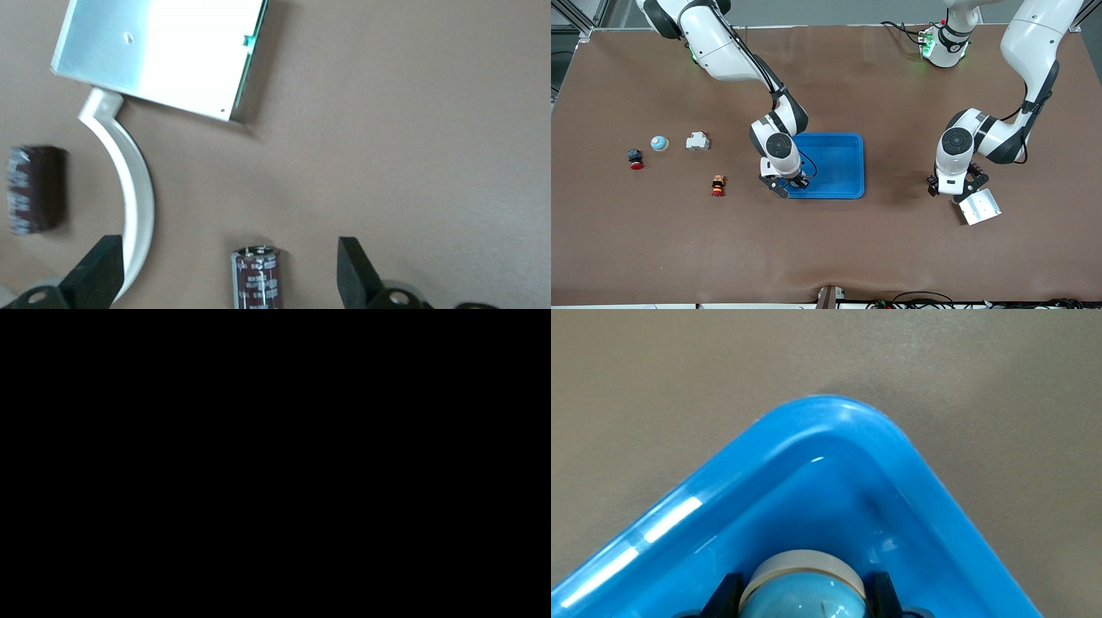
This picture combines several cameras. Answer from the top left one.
(1) What's the approach-axis offset to the dark brown capacitor located at (257, 295) from the fingertips, in mm? Tell me briefly.
Solution: 42 millimetres or so.
(2) how much to move the arm left or right and up or down so it lines up with the dark brown capacitor located at (257, 295)
Answer in mm. Tell me briefly.
Solution: Just 13 millimetres right and 44 millimetres down.
